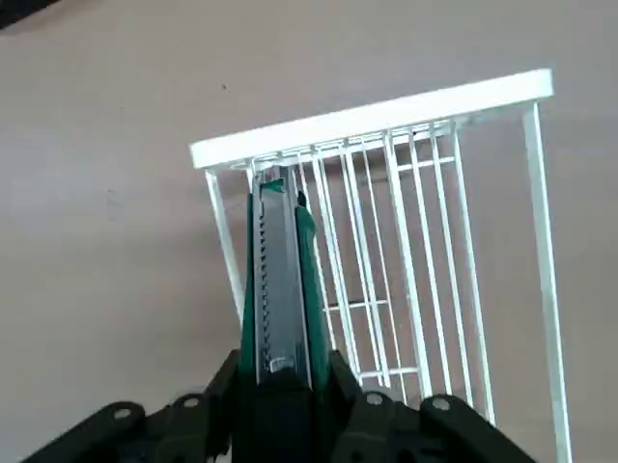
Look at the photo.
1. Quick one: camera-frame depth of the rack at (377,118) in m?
Approx. 0.175 m.
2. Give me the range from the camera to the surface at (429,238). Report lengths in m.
Approx. 0.359 m.
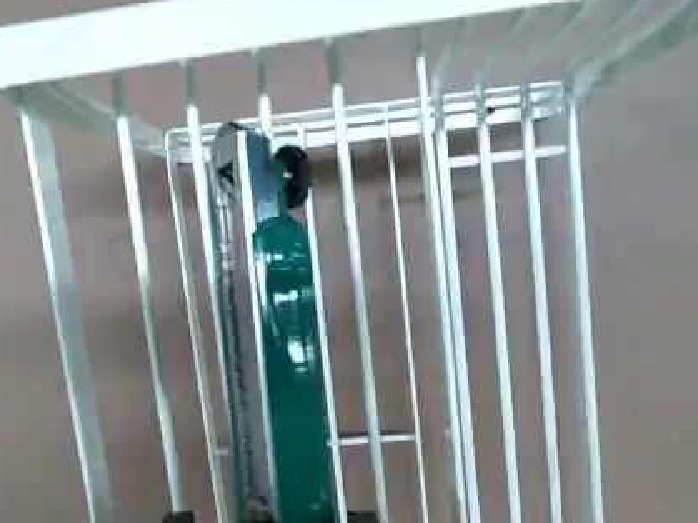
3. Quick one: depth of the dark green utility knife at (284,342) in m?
Approx. 0.148 m.
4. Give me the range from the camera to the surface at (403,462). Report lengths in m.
Approx. 0.323 m.
